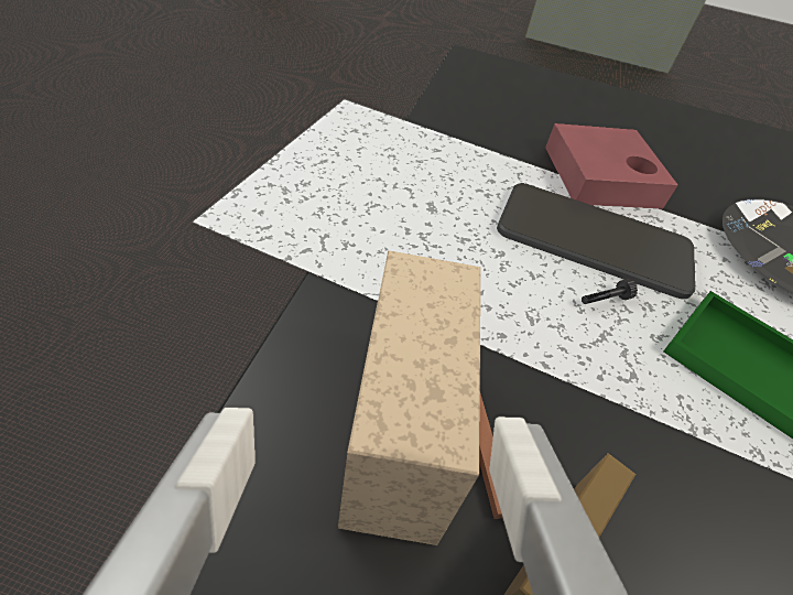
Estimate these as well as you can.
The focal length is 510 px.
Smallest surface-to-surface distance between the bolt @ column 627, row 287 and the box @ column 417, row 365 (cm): 10.9 cm
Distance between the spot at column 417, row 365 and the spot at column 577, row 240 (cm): 23.5 cm
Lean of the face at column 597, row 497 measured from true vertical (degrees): 90°
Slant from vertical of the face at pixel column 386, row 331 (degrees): 90°
